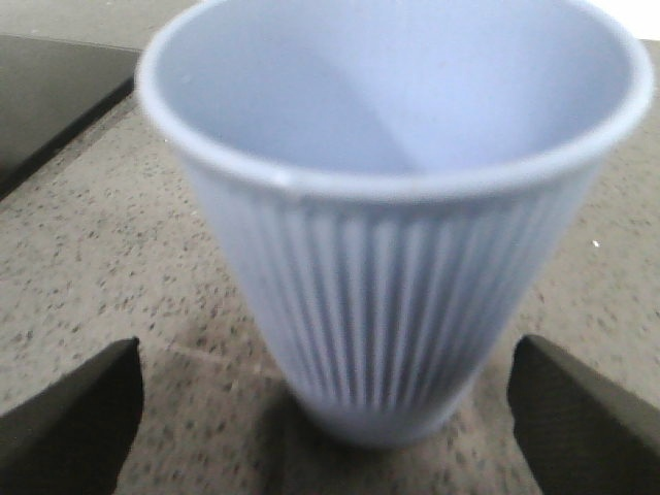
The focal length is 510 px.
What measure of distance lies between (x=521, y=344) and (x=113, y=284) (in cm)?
14.9

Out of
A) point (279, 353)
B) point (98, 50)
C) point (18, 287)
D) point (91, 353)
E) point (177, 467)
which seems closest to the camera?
point (279, 353)

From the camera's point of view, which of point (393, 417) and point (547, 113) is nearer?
point (547, 113)

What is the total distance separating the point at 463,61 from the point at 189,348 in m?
0.123

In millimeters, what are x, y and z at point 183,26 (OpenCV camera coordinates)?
(-27, -39, 96)

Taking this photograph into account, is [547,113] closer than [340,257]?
No

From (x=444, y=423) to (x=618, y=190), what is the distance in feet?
0.467

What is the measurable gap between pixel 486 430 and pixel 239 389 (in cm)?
7.5

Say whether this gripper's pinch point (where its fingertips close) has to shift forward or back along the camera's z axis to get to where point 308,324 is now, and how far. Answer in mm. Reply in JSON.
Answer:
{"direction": "back", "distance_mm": 26}

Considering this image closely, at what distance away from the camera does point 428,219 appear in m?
0.062

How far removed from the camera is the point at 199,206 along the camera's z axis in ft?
0.742

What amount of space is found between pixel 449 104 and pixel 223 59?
54 mm

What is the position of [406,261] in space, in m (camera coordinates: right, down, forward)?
(0.011, 0.004, 0.069)

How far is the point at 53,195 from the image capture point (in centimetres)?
23.4

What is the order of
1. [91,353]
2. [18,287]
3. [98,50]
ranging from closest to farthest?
[91,353]
[18,287]
[98,50]

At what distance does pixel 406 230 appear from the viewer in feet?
0.210

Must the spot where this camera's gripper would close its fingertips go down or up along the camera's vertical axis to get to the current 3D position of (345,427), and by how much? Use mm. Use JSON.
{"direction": "down", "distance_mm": 18}

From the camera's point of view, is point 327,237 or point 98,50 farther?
point 98,50

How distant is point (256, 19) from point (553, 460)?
0.340 ft

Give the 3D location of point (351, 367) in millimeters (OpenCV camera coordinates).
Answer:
(5, 26, 100)

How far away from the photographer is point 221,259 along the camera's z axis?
20.2 centimetres

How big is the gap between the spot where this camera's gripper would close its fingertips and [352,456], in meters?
0.041

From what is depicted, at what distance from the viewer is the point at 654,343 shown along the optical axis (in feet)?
0.551

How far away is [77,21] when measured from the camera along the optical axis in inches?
15.21

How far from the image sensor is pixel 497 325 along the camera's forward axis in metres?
0.101

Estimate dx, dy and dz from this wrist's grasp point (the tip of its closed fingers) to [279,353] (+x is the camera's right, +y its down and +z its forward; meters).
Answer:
(-0.014, -0.004, 0.002)

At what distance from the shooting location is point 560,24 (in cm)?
9.5
